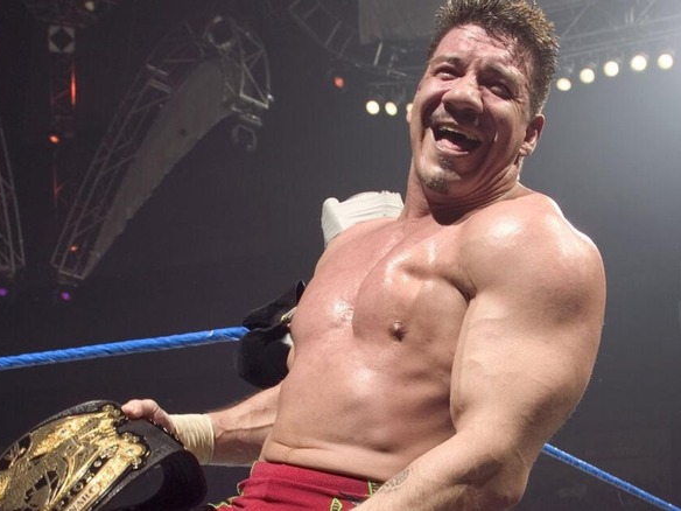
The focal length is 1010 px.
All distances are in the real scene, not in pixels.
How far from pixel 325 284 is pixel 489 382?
1.25 feet

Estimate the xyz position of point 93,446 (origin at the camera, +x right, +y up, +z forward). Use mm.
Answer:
(-293, -227, 1206)

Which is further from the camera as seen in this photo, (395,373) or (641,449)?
(641,449)

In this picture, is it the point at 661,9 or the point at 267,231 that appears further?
the point at 267,231

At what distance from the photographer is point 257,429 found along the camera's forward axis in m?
1.56

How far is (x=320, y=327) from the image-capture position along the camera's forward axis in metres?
1.37

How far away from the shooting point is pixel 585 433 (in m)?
5.93

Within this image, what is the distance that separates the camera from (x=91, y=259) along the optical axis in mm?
7008

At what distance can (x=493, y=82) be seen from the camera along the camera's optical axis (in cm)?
137

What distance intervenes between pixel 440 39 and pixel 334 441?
2.01ft

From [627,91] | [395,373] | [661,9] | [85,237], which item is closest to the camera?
[395,373]

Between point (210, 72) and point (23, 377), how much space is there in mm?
2896

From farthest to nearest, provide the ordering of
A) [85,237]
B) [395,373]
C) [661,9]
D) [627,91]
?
[85,237], [627,91], [661,9], [395,373]

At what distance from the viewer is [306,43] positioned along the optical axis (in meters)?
6.46

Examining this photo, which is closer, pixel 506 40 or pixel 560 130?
pixel 506 40

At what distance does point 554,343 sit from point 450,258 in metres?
0.20

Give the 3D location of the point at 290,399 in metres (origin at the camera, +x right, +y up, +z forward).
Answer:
(-0.07, -0.19, 1.33)

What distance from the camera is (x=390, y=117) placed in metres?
6.40

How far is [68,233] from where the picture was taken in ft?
22.7

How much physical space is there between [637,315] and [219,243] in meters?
2.86

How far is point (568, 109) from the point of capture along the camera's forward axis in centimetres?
605

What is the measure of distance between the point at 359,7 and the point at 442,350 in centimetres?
450

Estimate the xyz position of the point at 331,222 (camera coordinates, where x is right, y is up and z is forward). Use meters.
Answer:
(-0.02, 0.06, 1.92)
